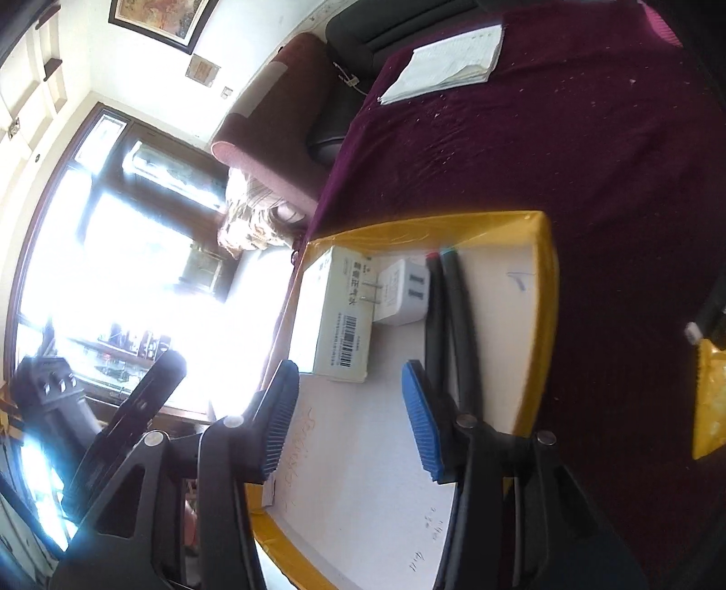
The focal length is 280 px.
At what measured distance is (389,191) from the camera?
0.28 metres

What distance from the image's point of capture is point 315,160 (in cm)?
123.5

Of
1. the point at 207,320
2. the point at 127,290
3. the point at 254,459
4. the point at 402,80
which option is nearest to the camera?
the point at 254,459

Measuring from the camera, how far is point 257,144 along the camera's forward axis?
1026mm

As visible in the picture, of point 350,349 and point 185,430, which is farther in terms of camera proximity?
point 185,430

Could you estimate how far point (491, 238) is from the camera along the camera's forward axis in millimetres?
154

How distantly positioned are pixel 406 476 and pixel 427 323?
112mm

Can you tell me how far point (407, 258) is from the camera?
22.2cm

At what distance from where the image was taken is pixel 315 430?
0.794ft

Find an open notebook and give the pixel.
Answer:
[446,61]

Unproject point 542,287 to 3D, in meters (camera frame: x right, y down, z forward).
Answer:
(0.095, -0.006, 0.113)

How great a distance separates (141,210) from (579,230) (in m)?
3.14

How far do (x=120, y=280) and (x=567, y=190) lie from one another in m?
3.21

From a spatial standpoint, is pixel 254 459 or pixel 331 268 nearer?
pixel 254 459

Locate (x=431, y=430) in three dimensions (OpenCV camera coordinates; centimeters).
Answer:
(2.6, 4.1, 7.8)

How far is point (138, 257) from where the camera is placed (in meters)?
2.25

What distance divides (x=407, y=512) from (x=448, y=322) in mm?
140

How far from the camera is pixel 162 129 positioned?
2.06 meters

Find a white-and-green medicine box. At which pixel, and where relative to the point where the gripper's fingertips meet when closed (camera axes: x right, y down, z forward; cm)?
[326, 313], offset (-1.8, -2.5, 7.3)

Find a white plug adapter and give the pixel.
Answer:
(403, 295)
